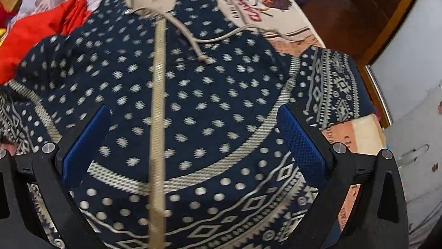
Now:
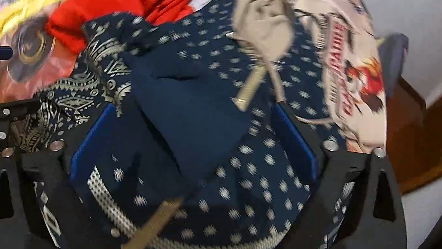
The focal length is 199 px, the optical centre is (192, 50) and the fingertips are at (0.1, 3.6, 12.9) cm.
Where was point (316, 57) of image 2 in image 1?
out of view
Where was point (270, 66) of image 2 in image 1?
[167, 15]
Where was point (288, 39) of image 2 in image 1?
out of view
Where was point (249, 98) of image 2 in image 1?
[164, 46]
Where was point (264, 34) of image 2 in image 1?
out of view
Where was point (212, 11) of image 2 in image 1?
[107, 4]
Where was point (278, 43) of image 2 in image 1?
out of view
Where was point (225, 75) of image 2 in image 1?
[138, 41]
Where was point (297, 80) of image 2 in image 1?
[195, 16]
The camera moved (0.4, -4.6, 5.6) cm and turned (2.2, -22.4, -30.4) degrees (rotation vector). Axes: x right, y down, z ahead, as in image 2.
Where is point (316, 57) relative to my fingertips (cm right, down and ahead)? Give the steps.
Match in image 1: out of view, so can't triangulate
Depth by eye ≈ 28.1 cm
Right of the camera ≈ 20.6 cm
Down from the camera ≈ 1.2 cm
Offset = (right, down, depth) - fingertips = (20.6, 1.2, 28.1) - (0.1, 3.6, 12.9) = (20.5, -2.4, 15.2) cm
Would closing now pinch that exact spot? no
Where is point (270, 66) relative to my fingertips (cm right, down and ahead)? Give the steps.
Match in image 1: (167, 15)
Lens distortion: small
With the camera's turn undone = (167, 15) rotated by (-2.2, 22.4, 30.4) degrees = (263, 34)
Shift in y = 34 - 66 = -32 px
Pixels from centre = 34 - 50 = -16 px
Depth = (focal length · move down - pixels from centre · move ahead) / shift = (199 · (-4.6) - (-16) · 5.6) / (-32) = (-915.4 - (-89.6)) / (-32) = -825.8 / (-32) = 25.8 cm
Right of the camera ≈ 10.9 cm
Down from the camera ≈ 2.2 cm
Offset = (right, down, depth) - fingertips = (10.9, 2.2, 25.8) - (0.1, 3.6, 12.9) = (10.8, -1.4, 12.9) cm
Would closing now pinch that exact spot? no
